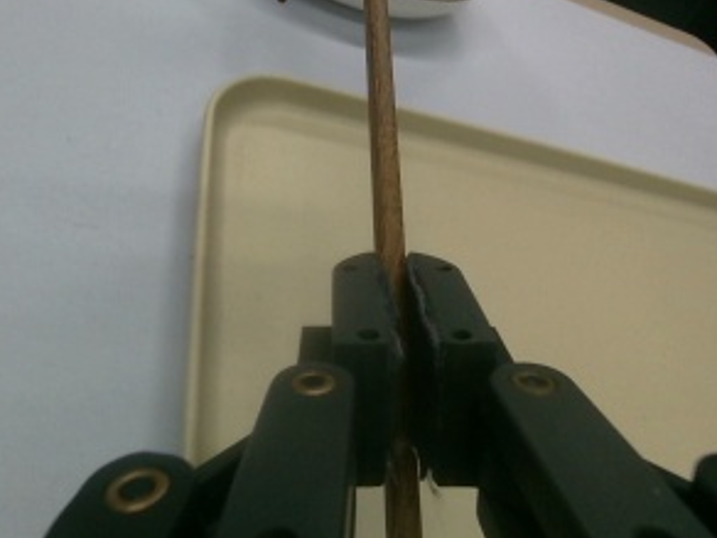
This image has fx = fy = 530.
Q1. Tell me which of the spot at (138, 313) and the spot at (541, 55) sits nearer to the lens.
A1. The spot at (138, 313).

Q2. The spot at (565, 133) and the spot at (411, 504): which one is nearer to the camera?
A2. The spot at (411, 504).

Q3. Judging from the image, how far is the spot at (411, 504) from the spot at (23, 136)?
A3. 0.168 m.

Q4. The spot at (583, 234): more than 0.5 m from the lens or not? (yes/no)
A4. No.

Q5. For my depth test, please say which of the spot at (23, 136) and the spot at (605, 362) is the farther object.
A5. The spot at (605, 362).

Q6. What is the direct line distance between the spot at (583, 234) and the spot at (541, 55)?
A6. 0.176 m.

